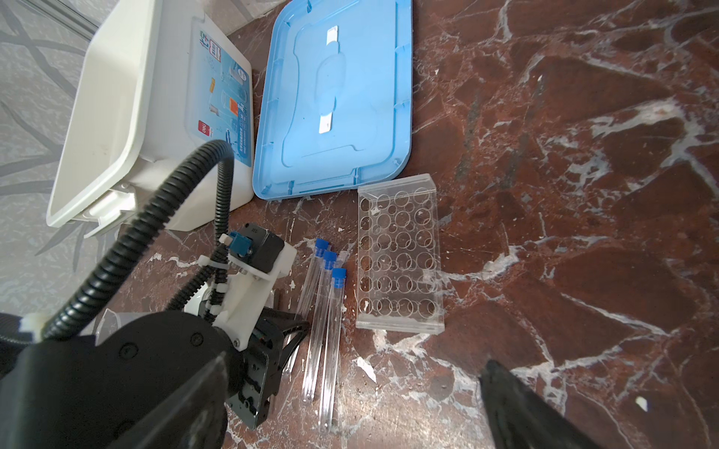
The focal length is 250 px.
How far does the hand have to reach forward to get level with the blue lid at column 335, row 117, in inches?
Still 12 inches.
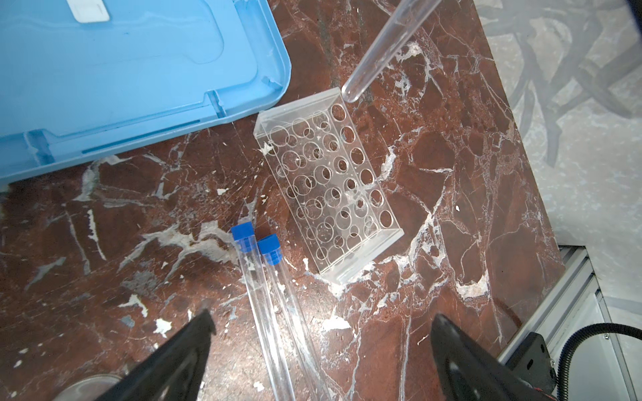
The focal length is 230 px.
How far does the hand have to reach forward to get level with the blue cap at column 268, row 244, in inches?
Still 3 inches.
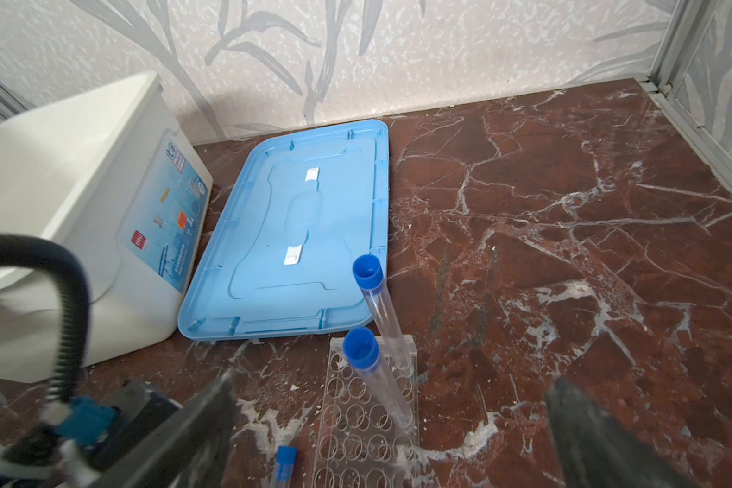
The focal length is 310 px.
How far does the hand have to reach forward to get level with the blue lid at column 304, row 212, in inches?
Still 13 inches.
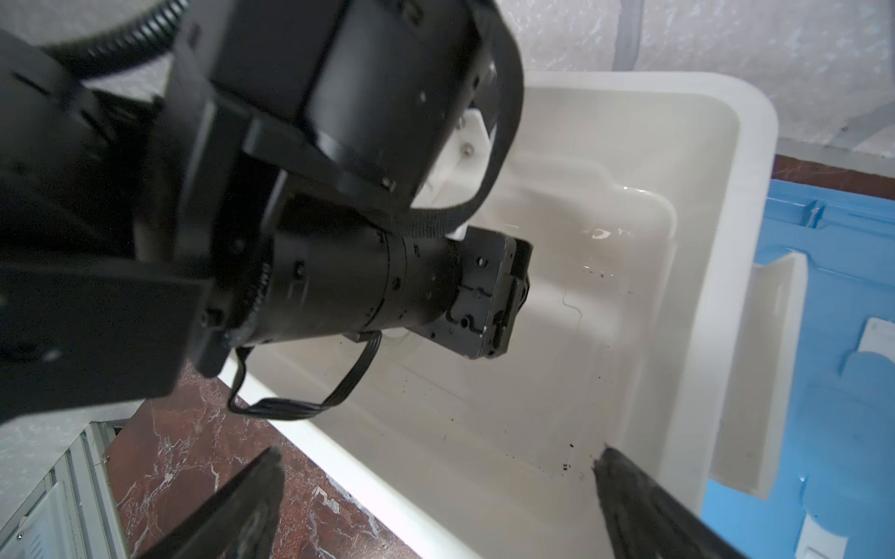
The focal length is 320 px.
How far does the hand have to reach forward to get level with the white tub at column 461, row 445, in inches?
Still 5 inches.
